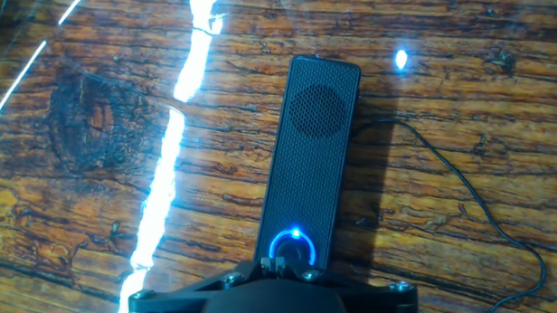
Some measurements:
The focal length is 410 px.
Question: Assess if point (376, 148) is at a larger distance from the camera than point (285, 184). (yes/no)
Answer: Yes

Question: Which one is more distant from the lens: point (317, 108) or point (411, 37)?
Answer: Point (411, 37)

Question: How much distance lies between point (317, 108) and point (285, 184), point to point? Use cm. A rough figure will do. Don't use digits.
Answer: Seven centimetres

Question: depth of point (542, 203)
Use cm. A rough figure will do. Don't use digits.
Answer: Thirty-four centimetres

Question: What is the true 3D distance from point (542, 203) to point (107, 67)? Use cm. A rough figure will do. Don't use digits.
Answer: Forty-three centimetres

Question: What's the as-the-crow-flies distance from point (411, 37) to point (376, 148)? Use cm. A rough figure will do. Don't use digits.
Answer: Eleven centimetres

